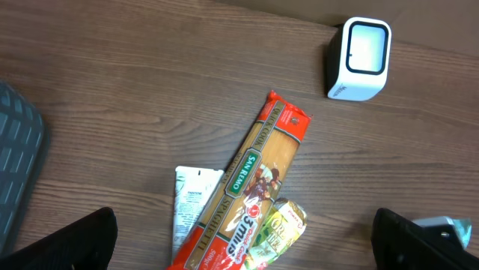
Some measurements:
Does the yellow-green packet appear on the left or right relative to the tool tip?
right
Relative to my fingertips, how far to the side is the cream tube?
67 mm left
Report the distance the yellow-green packet lies ahead of the fingertips along the gripper's heading.
around 178 mm
how far ahead along the gripper direction is the cream tube
around 233 mm
